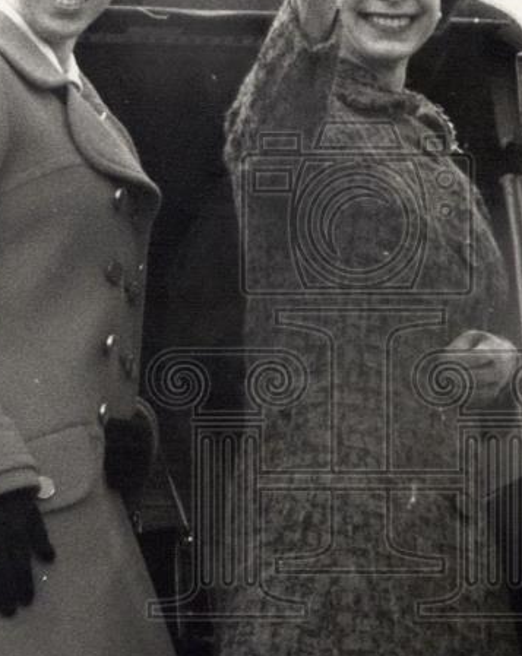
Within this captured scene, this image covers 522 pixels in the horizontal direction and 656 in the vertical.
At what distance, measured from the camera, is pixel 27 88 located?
11.0ft

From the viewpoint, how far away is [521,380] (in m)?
3.28

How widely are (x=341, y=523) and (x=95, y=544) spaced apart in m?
0.38

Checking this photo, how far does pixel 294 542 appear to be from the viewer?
128 inches

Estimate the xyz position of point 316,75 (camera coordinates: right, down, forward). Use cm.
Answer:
(9, -40, 335)

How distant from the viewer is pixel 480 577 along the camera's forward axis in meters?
3.24

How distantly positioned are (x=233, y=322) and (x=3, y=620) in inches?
23.0

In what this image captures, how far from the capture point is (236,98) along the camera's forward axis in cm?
333

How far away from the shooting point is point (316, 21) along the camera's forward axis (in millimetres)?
3349

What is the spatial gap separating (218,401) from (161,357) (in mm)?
113

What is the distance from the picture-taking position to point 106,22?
337 cm

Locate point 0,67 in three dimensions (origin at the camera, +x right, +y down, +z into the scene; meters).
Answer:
(-0.42, -0.42, 3.35)

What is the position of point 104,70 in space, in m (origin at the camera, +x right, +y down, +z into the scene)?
(-0.25, -0.41, 3.36)

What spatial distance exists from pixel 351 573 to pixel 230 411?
1.03ft

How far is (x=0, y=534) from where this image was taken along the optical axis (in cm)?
322

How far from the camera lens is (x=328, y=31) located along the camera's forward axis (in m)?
3.35

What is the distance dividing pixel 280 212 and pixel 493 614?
711 mm

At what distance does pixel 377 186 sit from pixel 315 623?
2.29 feet
